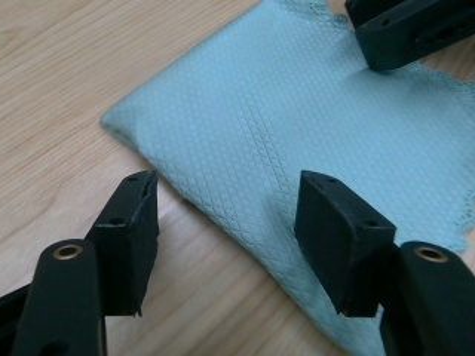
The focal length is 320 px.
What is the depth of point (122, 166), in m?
0.123
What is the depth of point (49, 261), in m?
0.062
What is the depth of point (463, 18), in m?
0.120
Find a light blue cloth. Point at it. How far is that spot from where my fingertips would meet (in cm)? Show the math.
Where the fingertips would meet: pixel (223, 199), depth ≈ 11.4 cm
Light blue cloth: pixel (269, 107), depth ≈ 13.4 cm
Ahead = object depth - fingertip depth = 13.4 - 11.4 = 2.0 cm
Right of the fingertips ≈ 2.1 cm
Down from the fingertips ≈ -3.7 cm
Straight-line distance = √(ahead² + right² + down²) = √(2.0² + 2.1² + (-3.7)²) = 4.7 cm
